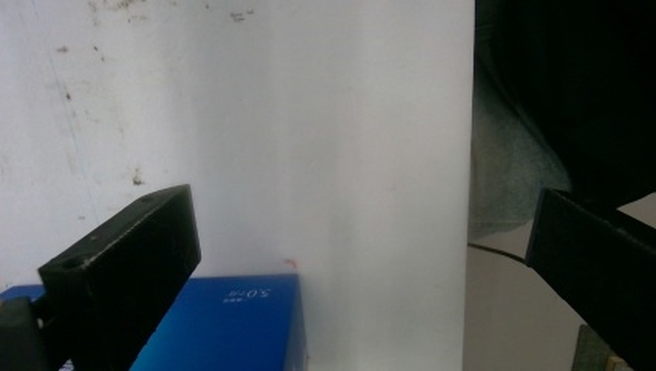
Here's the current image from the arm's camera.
i need the depth for pixel [520, 176] Approx. 0.347 metres
Check: pixel [257, 166] nearer than 0.1 metres to camera? True or false? False
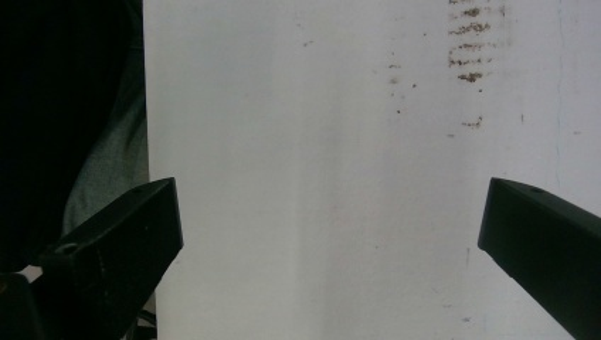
i need the depth for pixel [301, 258] Approx. 0.232 metres
Check: pixel [23, 122] nearer than 0.14 metres to camera? True or false? False
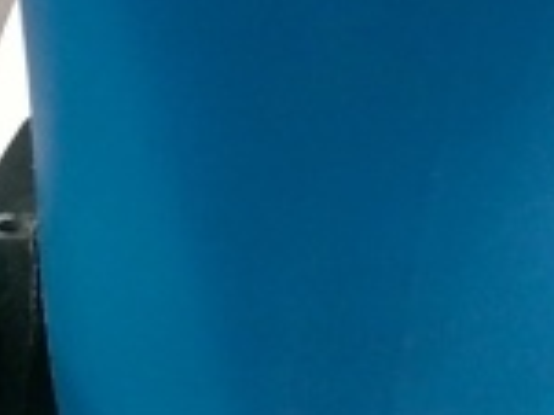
i need the depth for pixel [86, 262] Approx. 0.065 metres
Check: pixel [332, 405] nearer than 0.032 metres to camera? True or false? False
